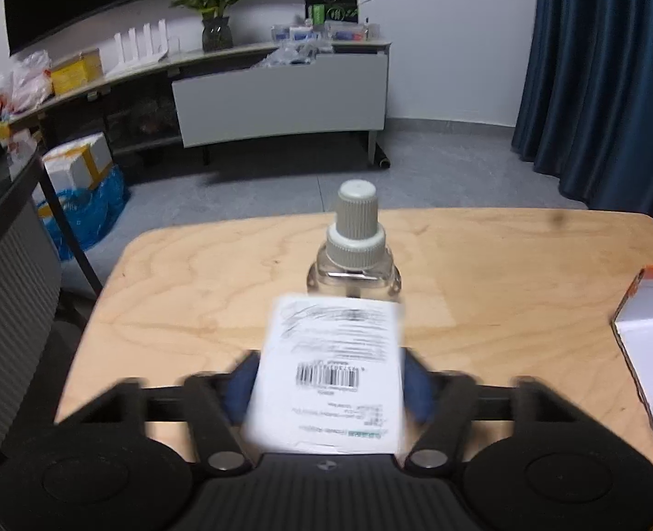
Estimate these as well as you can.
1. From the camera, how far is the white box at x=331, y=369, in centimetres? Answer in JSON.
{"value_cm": 13.4}
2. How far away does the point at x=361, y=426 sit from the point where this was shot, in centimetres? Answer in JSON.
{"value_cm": 11.6}
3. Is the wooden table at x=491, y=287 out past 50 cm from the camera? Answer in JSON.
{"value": false}
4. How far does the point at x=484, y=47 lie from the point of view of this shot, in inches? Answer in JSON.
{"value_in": 45.9}
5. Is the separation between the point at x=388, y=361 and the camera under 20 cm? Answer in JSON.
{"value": true}
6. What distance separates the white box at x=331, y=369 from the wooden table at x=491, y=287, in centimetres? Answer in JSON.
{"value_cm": 12.8}
